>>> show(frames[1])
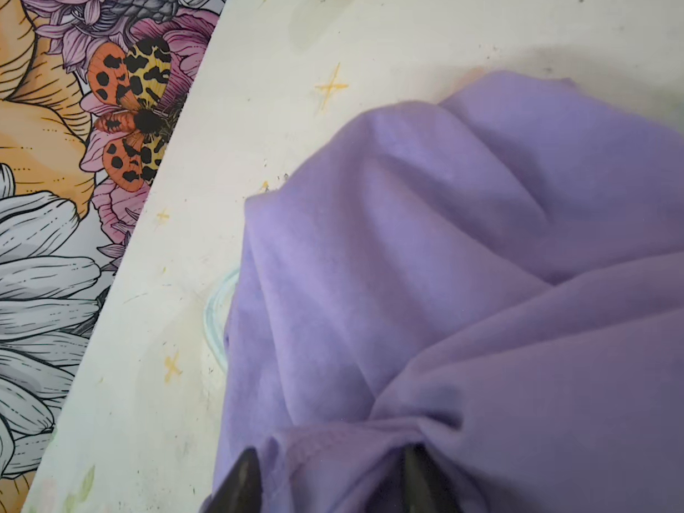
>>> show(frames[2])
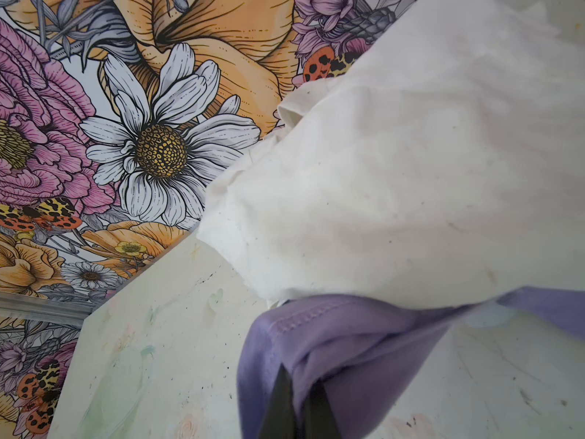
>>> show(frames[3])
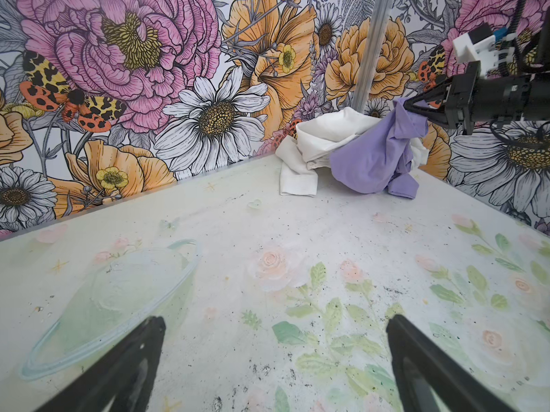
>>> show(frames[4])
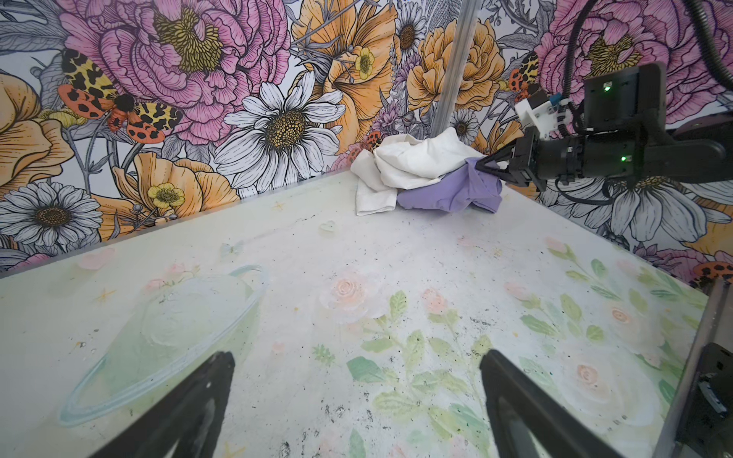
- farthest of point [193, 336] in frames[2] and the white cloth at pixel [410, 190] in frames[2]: point [193, 336] in frames[2]
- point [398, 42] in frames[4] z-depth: 26.6 inches
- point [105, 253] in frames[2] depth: 23.3 inches
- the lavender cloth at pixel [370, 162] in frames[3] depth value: 20.3 inches
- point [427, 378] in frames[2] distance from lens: 7.1 inches
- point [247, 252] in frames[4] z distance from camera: 19.5 inches
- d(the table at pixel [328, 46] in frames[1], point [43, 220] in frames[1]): 12.6 inches
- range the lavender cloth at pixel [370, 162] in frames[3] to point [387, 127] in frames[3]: 3.0 inches
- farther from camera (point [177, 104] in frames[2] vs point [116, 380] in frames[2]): point [116, 380] in frames[2]
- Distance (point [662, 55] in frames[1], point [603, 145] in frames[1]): 2.2 inches
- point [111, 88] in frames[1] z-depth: 14.6 inches
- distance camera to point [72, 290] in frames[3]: 15.7 inches
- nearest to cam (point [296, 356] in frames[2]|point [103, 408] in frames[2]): point [296, 356] in frames[2]
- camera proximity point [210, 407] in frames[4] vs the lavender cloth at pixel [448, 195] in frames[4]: point [210, 407] in frames[4]
